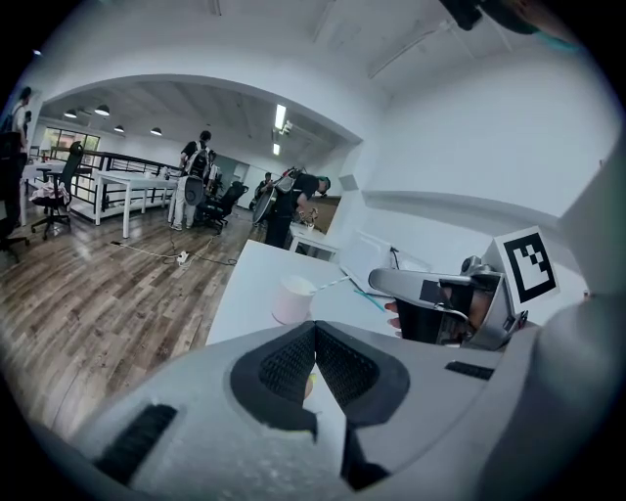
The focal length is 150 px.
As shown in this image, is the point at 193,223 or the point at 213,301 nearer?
the point at 213,301

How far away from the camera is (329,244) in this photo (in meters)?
1.654

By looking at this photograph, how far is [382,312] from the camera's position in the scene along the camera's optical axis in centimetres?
53.8

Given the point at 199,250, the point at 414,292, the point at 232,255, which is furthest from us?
the point at 232,255

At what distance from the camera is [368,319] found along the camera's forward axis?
1.502ft

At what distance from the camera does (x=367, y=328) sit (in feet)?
1.336

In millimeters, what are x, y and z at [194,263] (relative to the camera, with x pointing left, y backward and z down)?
(1392, -1459, 163)

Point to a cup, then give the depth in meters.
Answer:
(293, 300), 0.291 meters

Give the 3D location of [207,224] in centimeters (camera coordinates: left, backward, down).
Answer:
(227.5, -279.1, -55.0)

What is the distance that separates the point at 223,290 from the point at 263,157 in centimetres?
492.2

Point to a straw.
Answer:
[331, 285]

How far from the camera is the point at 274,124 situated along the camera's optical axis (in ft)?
9.948

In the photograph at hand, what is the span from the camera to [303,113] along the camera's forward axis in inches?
55.81

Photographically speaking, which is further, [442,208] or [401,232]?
[401,232]

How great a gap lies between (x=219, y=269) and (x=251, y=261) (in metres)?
1.425

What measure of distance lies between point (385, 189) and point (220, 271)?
203.6cm

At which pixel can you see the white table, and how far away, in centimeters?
(245, 295), 35.1 centimeters

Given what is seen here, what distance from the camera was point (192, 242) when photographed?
1875mm

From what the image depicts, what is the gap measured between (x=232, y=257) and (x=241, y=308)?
6.562ft

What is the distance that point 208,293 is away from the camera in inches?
46.85
